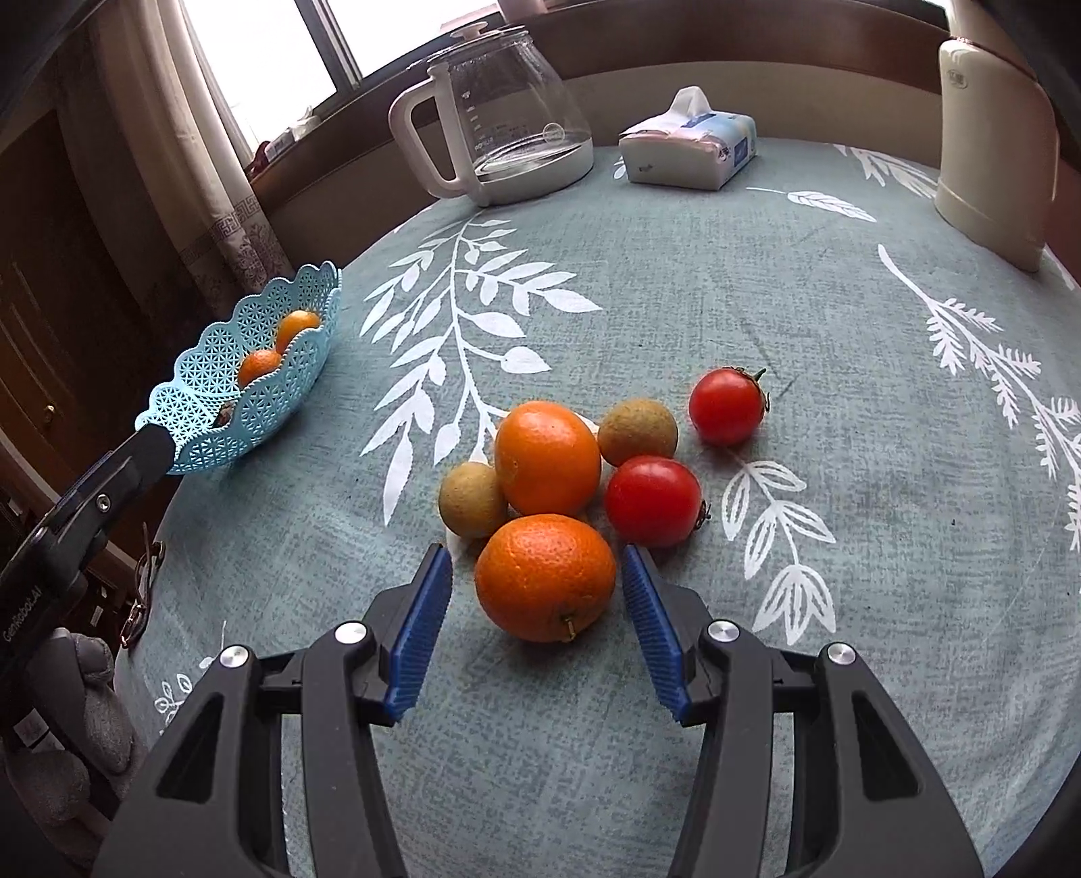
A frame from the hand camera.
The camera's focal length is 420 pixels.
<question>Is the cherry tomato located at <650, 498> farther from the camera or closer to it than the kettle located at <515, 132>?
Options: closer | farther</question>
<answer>closer</answer>
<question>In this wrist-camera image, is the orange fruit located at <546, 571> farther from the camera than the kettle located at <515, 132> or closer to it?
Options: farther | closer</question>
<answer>closer</answer>
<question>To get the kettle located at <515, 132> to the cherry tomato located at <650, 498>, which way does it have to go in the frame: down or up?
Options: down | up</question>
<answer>down</answer>
